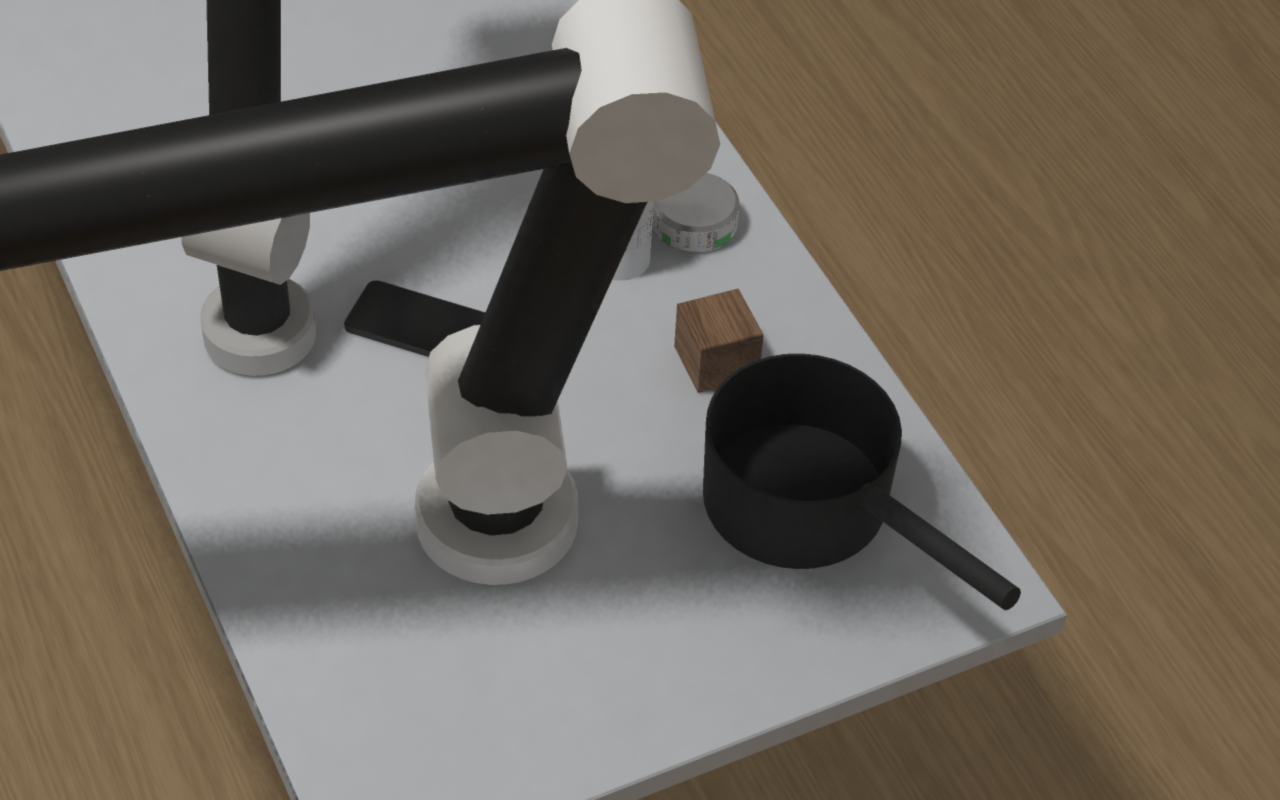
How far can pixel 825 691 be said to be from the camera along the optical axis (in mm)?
2028

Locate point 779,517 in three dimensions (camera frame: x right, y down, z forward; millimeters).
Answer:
(118, 100, 2057)

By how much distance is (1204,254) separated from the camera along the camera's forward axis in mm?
3328

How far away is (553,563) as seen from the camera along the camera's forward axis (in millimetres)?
2096

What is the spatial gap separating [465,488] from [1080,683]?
1116 millimetres

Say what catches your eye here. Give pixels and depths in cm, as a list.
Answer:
- can (698, 216): 234.0 cm
- cube (716, 337): 220.3 cm

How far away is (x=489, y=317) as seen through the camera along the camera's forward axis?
192.5cm

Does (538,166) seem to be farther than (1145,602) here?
No

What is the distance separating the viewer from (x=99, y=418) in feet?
10.075

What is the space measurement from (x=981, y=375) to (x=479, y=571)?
125.6 centimetres

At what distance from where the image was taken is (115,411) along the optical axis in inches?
121.24

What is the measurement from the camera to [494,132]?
173.2 centimetres

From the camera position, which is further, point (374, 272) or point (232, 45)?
point (374, 272)

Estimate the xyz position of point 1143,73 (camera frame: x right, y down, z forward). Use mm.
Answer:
(742, -481, 3568)

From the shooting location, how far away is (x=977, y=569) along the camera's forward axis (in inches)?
77.50

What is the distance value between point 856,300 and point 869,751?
71.0 centimetres

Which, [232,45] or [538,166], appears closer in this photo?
[538,166]

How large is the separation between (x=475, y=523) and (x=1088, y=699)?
1047mm
